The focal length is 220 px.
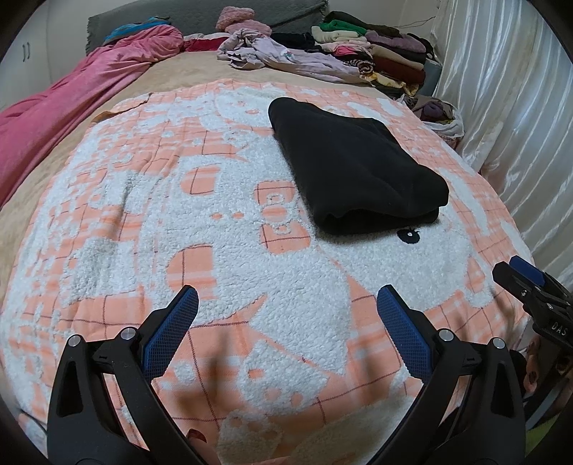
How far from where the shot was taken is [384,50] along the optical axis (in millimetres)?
1164

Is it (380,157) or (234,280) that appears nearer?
(234,280)

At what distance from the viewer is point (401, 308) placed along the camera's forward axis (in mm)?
86

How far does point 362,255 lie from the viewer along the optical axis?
211mm

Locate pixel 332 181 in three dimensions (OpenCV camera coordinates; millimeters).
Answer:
(44, -45, 205)

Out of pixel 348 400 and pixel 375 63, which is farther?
pixel 375 63

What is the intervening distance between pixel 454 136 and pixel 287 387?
170.9cm

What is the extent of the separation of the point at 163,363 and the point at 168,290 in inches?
4.27

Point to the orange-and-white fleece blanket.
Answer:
(150, 222)

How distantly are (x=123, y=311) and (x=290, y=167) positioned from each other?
0.26 metres

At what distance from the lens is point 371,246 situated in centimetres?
22.0

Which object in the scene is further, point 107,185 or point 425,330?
point 107,185

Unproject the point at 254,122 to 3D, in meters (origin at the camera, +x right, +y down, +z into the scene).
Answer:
(-0.056, -0.191, 0.363)

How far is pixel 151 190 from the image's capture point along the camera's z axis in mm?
227

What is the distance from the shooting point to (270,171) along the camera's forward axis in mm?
279

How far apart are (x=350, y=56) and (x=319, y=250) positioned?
1.68 metres

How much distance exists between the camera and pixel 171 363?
0.406ft

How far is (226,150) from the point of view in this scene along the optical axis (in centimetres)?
29.3
